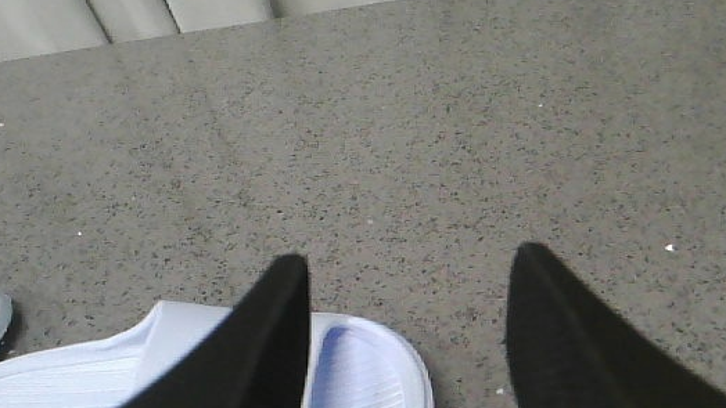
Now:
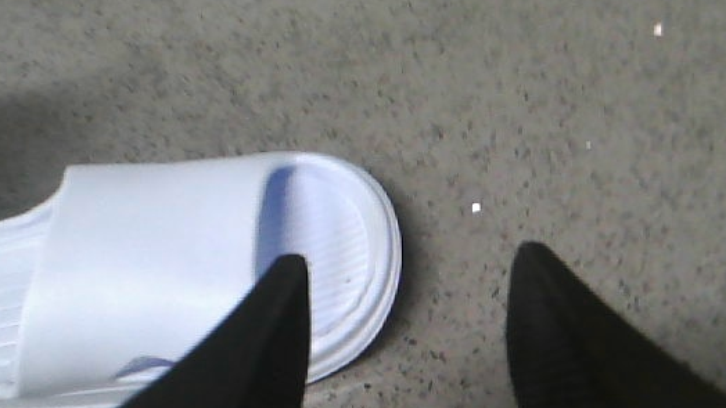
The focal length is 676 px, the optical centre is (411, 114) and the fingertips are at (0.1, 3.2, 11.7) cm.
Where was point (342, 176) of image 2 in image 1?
[386, 340]
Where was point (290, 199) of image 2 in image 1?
[338, 358]
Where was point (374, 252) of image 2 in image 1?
out of view
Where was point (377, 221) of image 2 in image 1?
[414, 387]
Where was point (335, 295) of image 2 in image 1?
out of view
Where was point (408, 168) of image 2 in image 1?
[442, 344]
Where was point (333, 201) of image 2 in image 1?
[376, 364]
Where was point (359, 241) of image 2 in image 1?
[396, 405]
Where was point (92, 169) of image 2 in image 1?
[180, 304]
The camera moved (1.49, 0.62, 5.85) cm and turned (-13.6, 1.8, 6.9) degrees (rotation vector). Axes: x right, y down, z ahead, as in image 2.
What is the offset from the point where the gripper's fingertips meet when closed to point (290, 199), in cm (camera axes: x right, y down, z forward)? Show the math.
In image 1: (338, 358)
Lens distortion: small
Without the rotation = (338, 358) rotated by (13.6, -1.8, -6.9) degrees = (340, 197)
Shift in x = 340 - 290 = 50 px
Pixels from centre = 340 - 411 = -71 px
Depth = (focal length × move right - pixels from centre × move ahead) / shift = (676 × 1.49 - (-71) × 5.85) / 50 = (1007.24 - (-415.35)) / 50 = 1422.59 / 50 = 28.5 cm
Right of the camera = (x - centre x) × depth / focal length = (290 - 411) × 28.5 / 676 = -5.1 cm
Down from the camera = (y - centre y) × depth / focal length = (199 - 114) × 28.5 / 676 = 3.6 cm
From the fingertips = (right, down, depth) - fingertips = (-5.1, 3.6, 28.5) - (0.1, 3.2, 11.7) = (-5.2, 0.4, 16.8) cm
Would closing now pinch that exact spot? no
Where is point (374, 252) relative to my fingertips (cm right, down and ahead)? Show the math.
In image 1: out of view, so can't triangulate
Depth by eye ≈ 24.4 cm
Right of the camera = (x - centre x) × depth / focal length = (374 - 411) × 24.4 / 676 = -1.3 cm
Down from the camera = (y - centre y) × depth / focal length = (252 - 114) × 24.4 / 676 = 5.0 cm
From the fingertips = (right, down, depth) - fingertips = (-1.3, 5.0, 24.4) - (0.1, 3.2, 11.7) = (-1.4, 1.8, 12.7) cm
Would closing now pinch that exact spot? no
